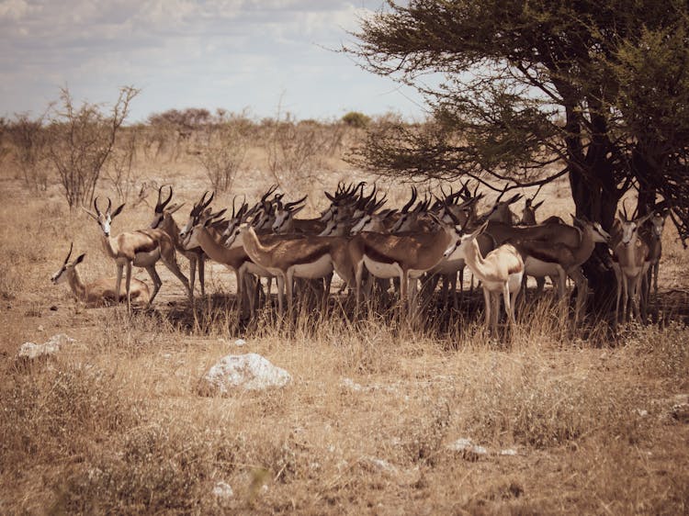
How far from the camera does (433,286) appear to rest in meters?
21.4

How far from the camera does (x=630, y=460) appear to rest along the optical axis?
9.74 m

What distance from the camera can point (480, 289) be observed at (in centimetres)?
2447

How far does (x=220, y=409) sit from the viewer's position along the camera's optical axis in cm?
1174

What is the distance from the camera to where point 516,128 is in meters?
18.2

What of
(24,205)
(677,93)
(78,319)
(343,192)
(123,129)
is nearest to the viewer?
(677,93)

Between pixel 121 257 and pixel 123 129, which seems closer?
pixel 121 257

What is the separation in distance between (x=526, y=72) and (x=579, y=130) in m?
1.08

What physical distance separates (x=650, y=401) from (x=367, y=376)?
327 centimetres

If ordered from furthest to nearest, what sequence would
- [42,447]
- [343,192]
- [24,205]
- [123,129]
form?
1. [123,129]
2. [24,205]
3. [343,192]
4. [42,447]

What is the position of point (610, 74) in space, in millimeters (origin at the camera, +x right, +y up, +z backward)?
(2974, 2050, -16562)

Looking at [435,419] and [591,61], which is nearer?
[435,419]

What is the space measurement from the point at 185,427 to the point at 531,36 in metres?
9.36

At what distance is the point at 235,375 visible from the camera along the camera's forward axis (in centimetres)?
1309

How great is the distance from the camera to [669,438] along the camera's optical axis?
1073cm

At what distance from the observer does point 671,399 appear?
12297 mm

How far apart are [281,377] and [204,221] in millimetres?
8101

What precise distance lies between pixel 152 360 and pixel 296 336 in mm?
2051

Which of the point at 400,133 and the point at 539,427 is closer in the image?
the point at 539,427

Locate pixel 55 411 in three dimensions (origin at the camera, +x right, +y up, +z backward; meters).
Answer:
(-2.21, -1.18, -11.33)

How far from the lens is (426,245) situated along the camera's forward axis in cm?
1798

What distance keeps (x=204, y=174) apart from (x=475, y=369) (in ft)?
120

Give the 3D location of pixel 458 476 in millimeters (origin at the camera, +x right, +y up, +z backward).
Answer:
(763, -1456, -9883)
